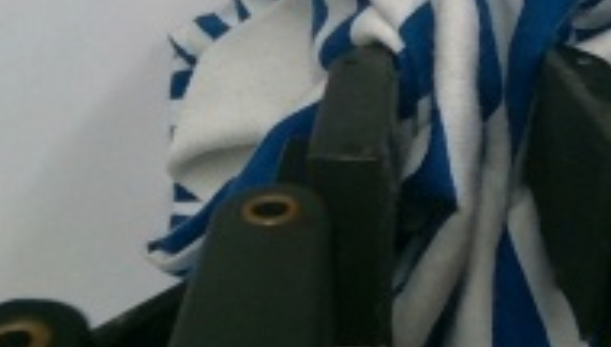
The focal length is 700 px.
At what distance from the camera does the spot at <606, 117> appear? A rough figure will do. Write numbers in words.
Seven centimetres
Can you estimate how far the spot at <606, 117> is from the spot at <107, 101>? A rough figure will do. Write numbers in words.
Twenty centimetres
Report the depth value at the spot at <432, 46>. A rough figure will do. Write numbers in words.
Nine centimetres
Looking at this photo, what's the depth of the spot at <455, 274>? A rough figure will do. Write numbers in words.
Eight centimetres
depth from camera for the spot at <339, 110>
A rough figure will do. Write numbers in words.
Eight centimetres
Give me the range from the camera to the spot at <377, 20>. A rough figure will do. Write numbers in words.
Ten centimetres
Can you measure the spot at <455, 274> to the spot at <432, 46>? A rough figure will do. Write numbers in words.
Three centimetres
